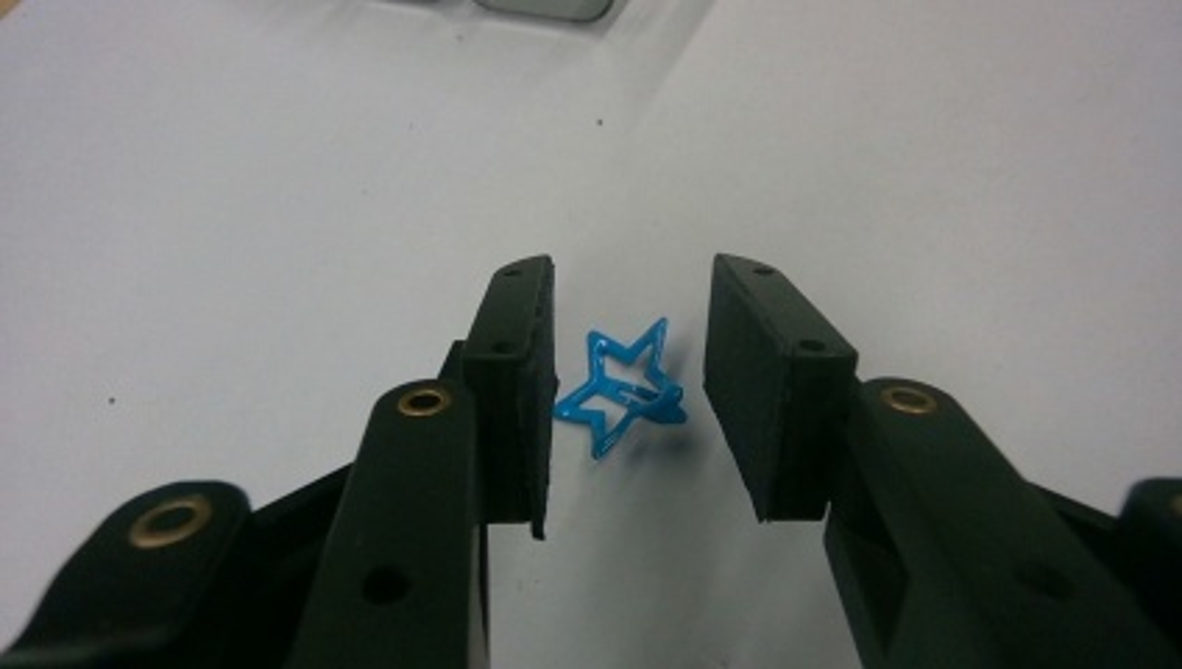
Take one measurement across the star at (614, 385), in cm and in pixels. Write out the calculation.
Real span ≈ 2.2 cm
Endpoints: (602, 332), (625, 430)
Span in pixels = √((625 − 602)² + (430 − 332)²) = 101 px
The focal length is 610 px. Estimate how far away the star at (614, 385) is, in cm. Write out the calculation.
Distance = focal length × real span ÷ span in pixels = 610 × 2.2 ÷ 101 = 13.3 cm
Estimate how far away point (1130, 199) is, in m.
0.118
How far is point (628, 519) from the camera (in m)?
0.115
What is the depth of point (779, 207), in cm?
13.8
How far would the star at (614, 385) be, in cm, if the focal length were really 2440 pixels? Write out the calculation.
Distance = focal length × real span ÷ span in pixels = 2440 × 2.2 ÷ 101 = 53.1 cm
